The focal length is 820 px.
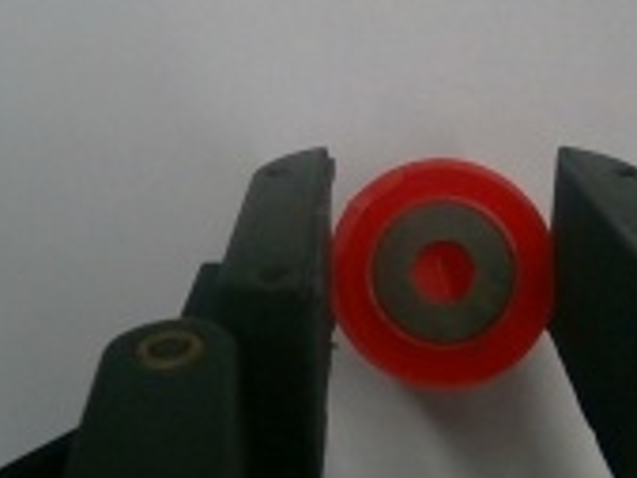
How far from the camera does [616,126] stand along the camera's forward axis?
131 millimetres

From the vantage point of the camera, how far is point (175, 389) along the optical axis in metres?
0.065

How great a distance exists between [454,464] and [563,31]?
74 millimetres

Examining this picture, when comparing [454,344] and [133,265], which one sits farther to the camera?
[133,265]

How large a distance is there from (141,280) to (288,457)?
6.6cm

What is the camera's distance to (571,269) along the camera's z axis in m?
0.088

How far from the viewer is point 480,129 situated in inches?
5.26

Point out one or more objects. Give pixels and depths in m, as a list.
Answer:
- small red wheel (442, 318): 0.087 m

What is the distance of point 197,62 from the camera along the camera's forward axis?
0.143 m

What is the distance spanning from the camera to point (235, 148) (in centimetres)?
13.8

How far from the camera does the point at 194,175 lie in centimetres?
13.7

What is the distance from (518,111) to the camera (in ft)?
0.439

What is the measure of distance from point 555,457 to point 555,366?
13mm

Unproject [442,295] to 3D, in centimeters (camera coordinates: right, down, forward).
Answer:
(1.4, 0.6, 8.9)

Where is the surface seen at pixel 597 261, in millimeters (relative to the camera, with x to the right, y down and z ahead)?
(28, 2, 80)

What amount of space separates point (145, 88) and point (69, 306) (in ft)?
0.128
